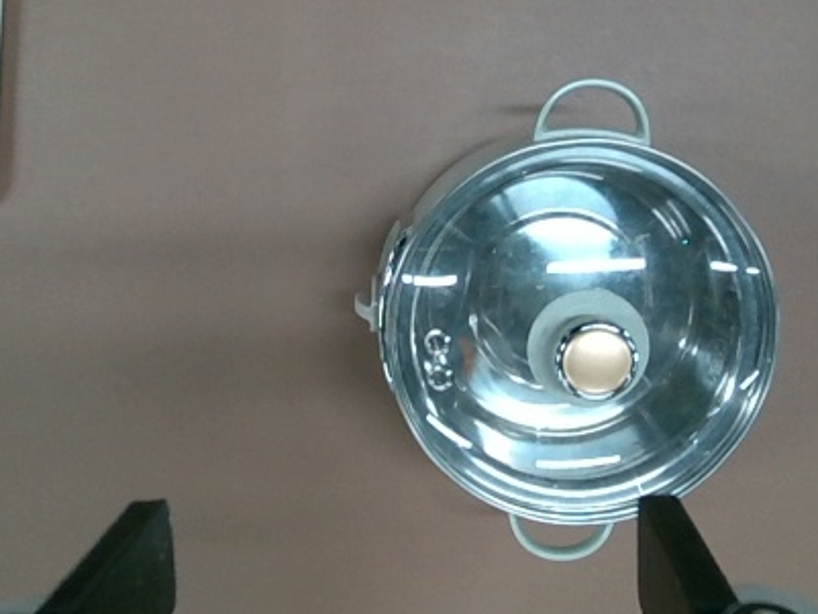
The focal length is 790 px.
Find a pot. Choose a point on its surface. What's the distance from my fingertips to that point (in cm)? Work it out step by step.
Where the fingertips would meet: at (405, 511), depth ≈ 16.4 cm
Pot: at (572, 313), depth ≈ 44.3 cm
Forward = object depth - fingertip depth = 44.3 - 16.4 = 27.9 cm
Right of the fingertips ≈ 7.5 cm
Down from the fingertips ≈ -1.0 cm
Distance = √(forward² + right² + down²) = √(27.9² + 7.5² + (-1.0)²) = 28.9 cm
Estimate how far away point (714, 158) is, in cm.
60.4
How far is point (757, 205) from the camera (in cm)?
60.8
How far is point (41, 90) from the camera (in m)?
0.593
